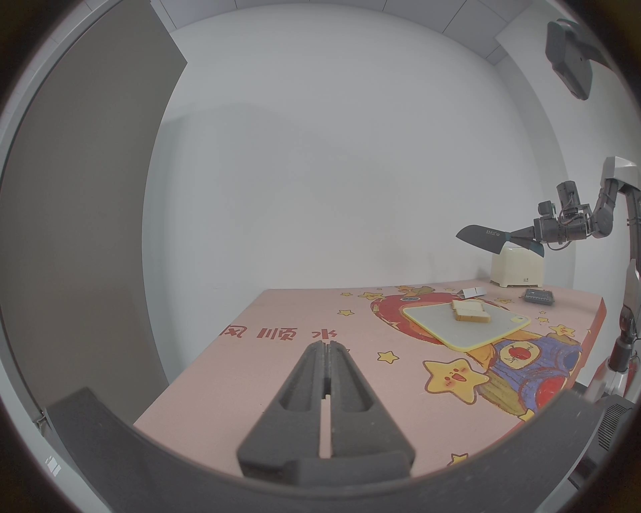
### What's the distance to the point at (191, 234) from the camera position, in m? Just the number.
0.567

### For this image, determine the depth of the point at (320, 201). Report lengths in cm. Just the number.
61.3

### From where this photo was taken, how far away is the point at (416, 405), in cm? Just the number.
12.3

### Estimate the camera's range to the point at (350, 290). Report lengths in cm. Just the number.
59.0

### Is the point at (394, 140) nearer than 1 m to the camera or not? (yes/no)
yes

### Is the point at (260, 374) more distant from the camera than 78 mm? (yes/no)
yes

